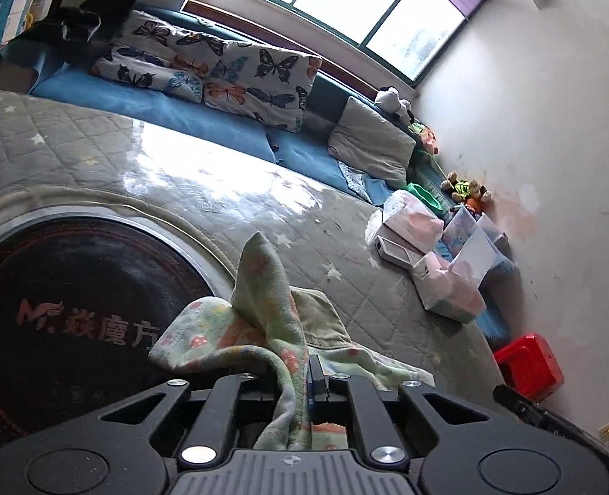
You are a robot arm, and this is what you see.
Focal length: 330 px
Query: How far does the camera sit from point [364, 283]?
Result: 43 cm
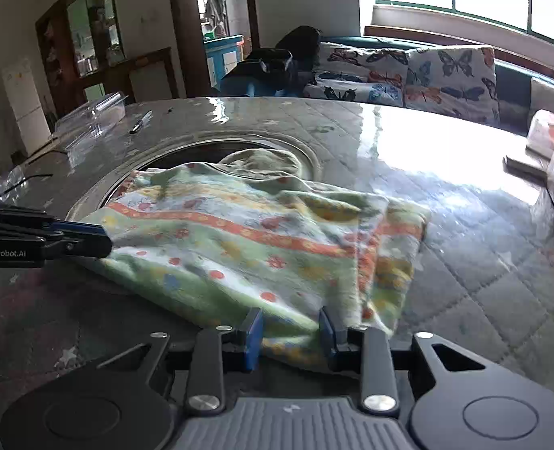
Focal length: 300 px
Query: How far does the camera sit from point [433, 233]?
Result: 23 cm
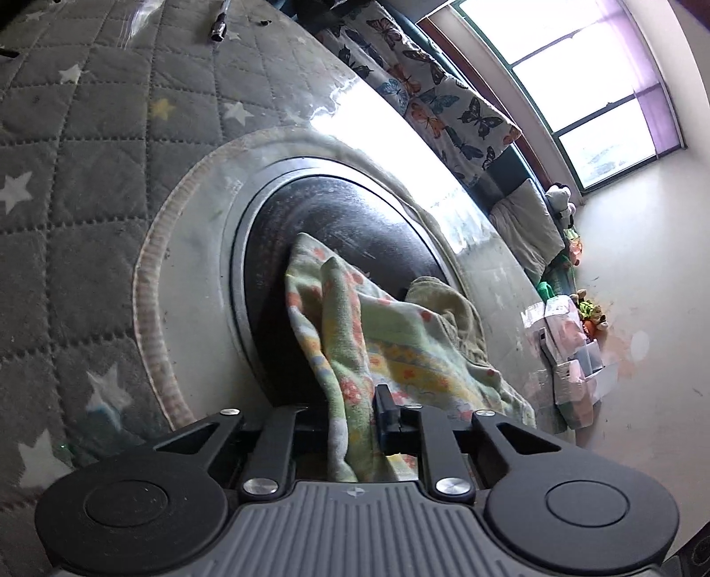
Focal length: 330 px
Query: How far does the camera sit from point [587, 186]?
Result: 244 cm
